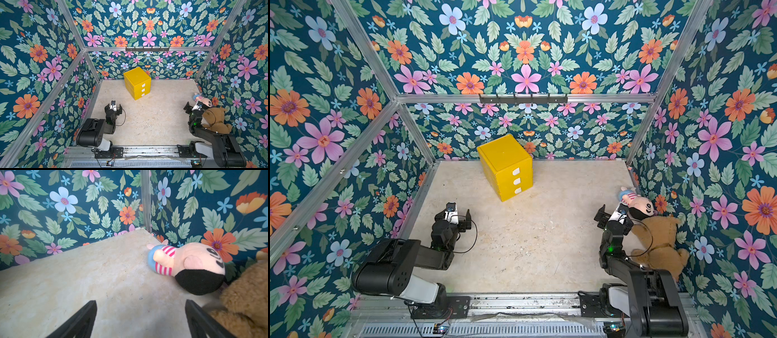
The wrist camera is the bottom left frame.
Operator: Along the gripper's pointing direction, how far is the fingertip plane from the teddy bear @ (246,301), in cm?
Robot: Estimated 2.8cm.
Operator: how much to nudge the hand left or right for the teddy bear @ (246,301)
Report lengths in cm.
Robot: 15.2cm to the right.
